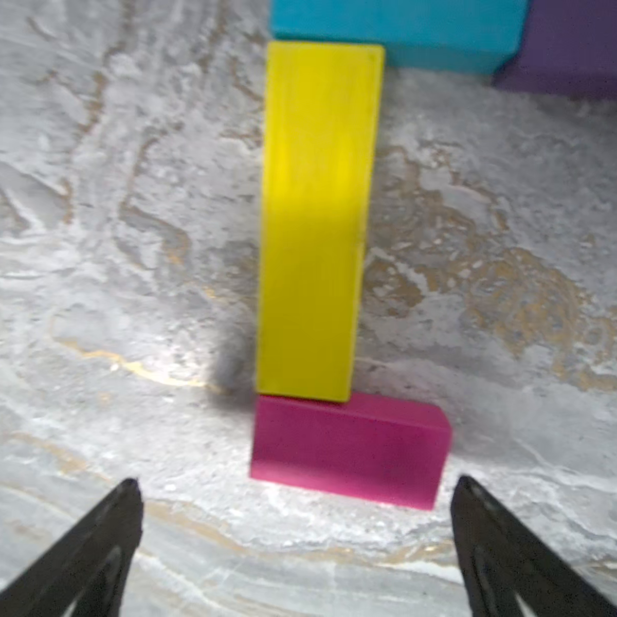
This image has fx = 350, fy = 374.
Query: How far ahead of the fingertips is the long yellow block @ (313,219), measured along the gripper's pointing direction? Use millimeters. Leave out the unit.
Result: 33
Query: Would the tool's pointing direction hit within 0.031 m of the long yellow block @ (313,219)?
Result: No
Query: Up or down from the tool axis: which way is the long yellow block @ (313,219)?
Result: up
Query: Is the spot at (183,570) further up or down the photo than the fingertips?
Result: Down
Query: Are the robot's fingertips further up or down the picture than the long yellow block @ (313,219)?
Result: Down
